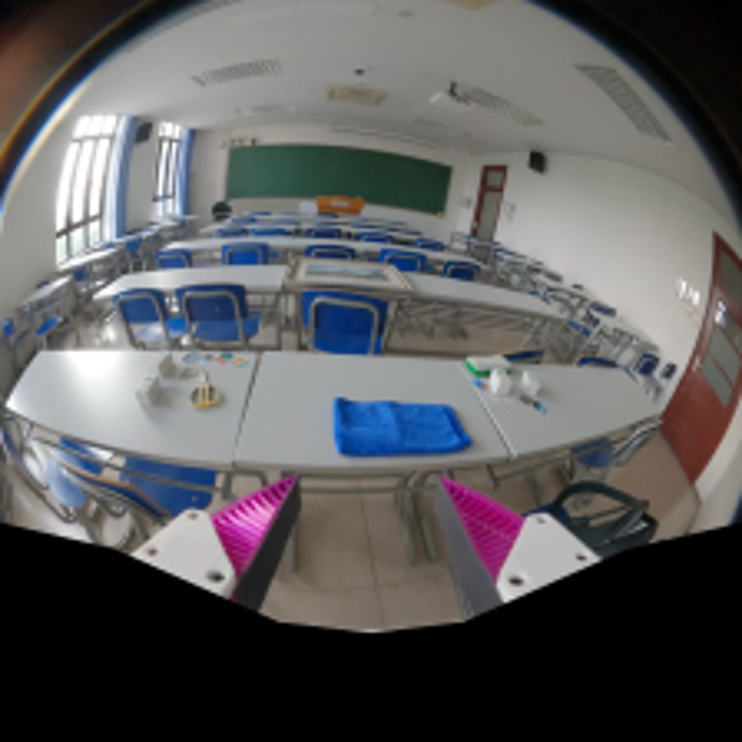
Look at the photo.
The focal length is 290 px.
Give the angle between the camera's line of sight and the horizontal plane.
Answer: 34 degrees
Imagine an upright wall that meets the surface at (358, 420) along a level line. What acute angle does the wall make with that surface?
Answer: 84 degrees
